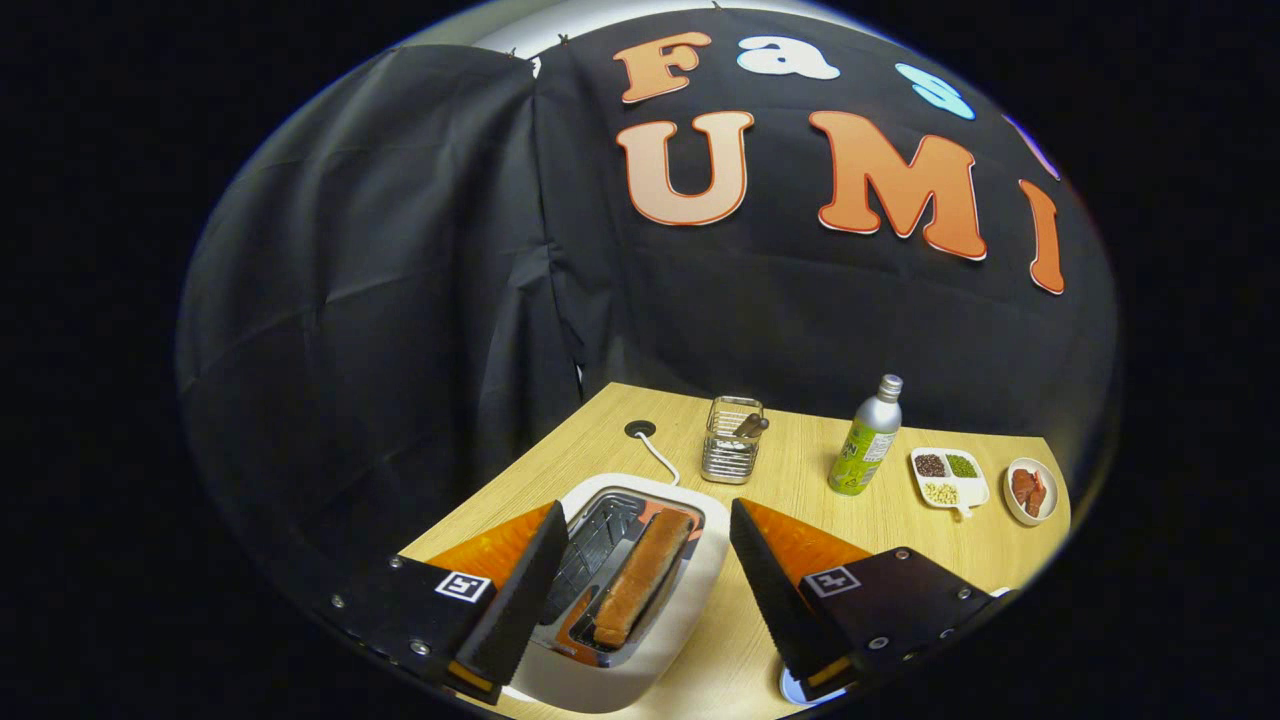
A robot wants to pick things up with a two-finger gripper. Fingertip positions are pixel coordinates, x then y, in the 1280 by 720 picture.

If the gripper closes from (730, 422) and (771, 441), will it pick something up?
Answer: Yes

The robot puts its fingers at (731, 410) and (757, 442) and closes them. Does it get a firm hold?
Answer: No

